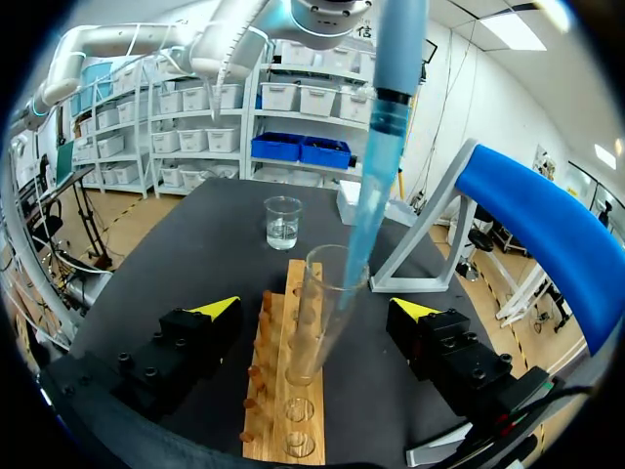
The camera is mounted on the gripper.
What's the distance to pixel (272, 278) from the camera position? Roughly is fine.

The depth is 32 cm.

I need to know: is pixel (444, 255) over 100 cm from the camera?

yes

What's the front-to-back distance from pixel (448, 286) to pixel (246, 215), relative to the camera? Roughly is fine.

12 cm behind.

